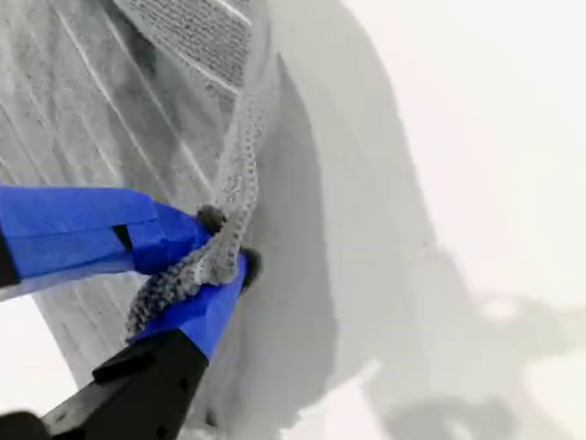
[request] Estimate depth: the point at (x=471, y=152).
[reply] approx. 18.4 centimeters
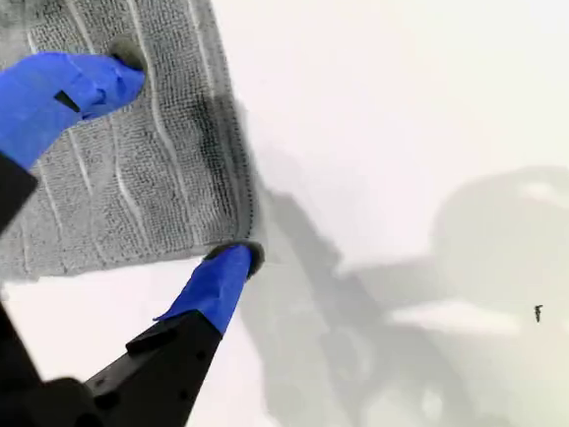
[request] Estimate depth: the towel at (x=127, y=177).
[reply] approx. 16.1 centimeters
